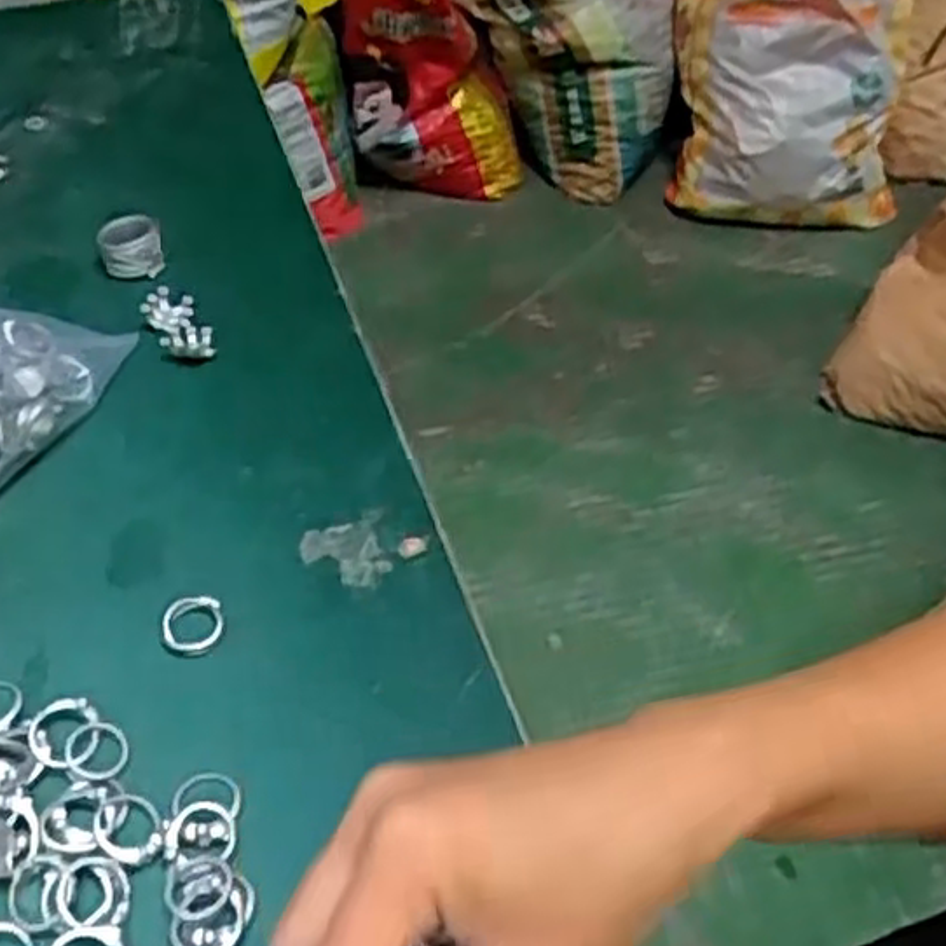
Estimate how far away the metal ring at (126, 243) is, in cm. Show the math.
Opposite edges: (96, 247), (162, 247)
Real size ~ 3.1 cm
Apparent size = 162 - 96 = 66 px
Focal length ~ 1120 px
Distance from the camera = focal length * real size / apparent size = 1120 * 3.1 / 66 = 52.6 cm
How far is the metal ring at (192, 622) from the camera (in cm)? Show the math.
Opposite edges: (160, 626), (225, 626)
Real size ~ 2.3 cm
Apparent size = 225 - 160 = 65 px
Distance from the camera = focal length * real size / apparent size = 1120 * 2.3 / 65 = 39.6 cm
